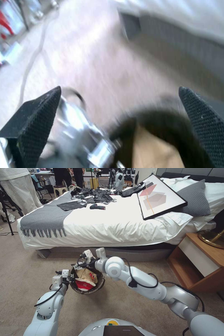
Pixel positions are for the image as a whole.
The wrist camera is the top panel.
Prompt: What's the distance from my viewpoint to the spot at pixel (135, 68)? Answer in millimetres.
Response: From the viewpoint of this photo, the spot at pixel (135, 68) is 790 millimetres away.

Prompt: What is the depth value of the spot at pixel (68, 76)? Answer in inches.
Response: Seen from the camera, the spot at pixel (68, 76) lies at a depth of 37.4 inches.

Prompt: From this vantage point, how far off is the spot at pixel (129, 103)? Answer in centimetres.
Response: Seen from the camera, the spot at pixel (129, 103) lies at a depth of 70.1 centimetres.

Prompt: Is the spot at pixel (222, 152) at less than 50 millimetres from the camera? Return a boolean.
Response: false

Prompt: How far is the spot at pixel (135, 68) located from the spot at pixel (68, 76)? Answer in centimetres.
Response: The vector from the spot at pixel (135, 68) to the spot at pixel (68, 76) has a length of 47.0 centimetres.

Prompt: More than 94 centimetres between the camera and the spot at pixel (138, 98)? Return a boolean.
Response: false

